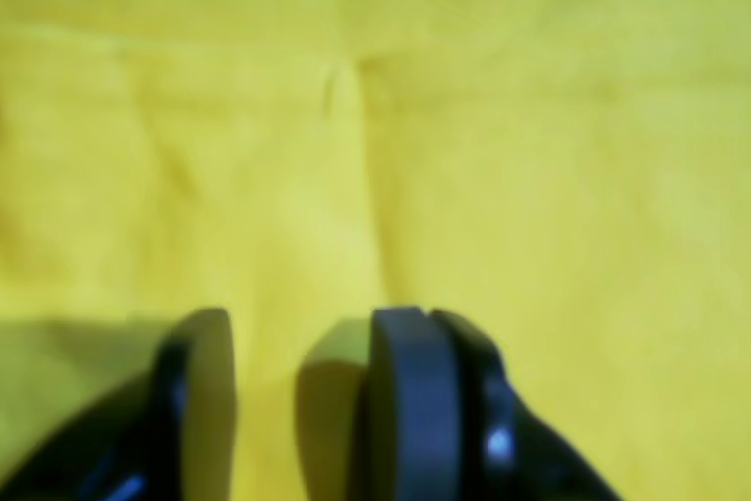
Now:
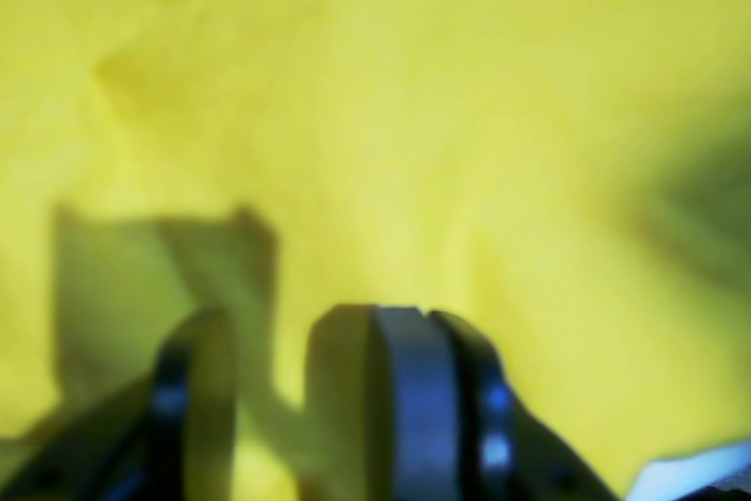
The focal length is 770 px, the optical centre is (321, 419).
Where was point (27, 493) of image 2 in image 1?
on the gripper
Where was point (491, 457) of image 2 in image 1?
on the gripper
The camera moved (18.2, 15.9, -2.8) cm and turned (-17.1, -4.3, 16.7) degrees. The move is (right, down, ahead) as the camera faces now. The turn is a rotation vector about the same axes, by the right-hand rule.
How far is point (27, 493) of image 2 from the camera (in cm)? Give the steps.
Same point in image 1: it moves with the camera, so can't triangulate
Estimated depth ≈ 8.2 cm
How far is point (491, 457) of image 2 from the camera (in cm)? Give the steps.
Same point in image 1: it moves with the camera, so can't triangulate
Estimated depth ≈ 8.7 cm
